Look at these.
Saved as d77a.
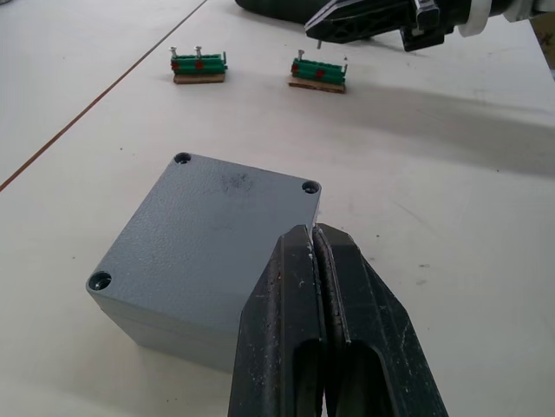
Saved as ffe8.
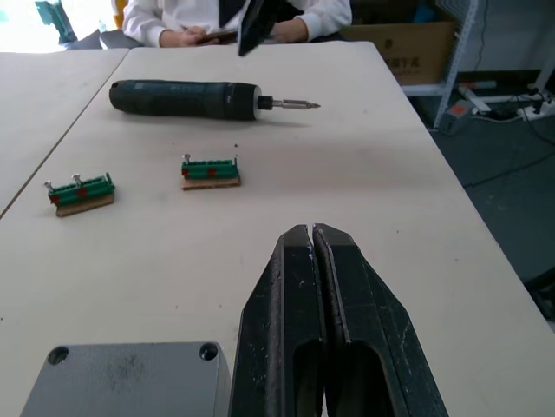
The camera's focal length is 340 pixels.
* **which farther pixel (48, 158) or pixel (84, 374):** Pixel (48, 158).
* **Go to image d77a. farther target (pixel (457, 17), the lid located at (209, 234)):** Pixel (457, 17).
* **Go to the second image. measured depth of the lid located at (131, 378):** 13.1 cm.
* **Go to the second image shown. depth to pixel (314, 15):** 88.7 cm.
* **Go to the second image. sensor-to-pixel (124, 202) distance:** 28.3 cm.
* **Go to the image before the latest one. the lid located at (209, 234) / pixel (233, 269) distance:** 1.9 cm.
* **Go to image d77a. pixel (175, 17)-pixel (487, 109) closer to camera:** Pixel (487, 109).
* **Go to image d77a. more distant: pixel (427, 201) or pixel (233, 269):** Pixel (427, 201).
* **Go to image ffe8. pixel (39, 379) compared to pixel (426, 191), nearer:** Pixel (39, 379).
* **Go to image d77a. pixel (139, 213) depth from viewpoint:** 14.0 cm.
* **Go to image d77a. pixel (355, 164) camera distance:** 24.1 cm.
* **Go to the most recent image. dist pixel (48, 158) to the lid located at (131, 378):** 28.5 cm.
